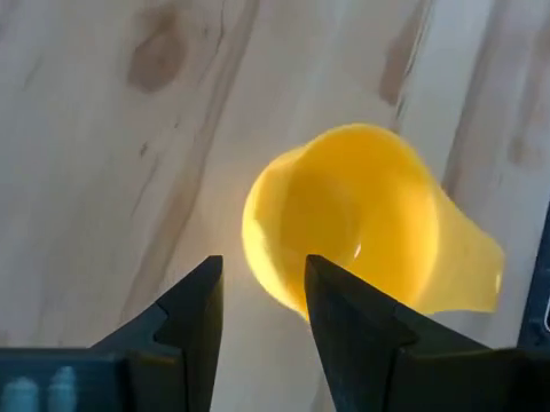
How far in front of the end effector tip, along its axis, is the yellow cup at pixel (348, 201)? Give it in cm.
4.8 centimetres
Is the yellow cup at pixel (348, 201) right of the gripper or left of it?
Right
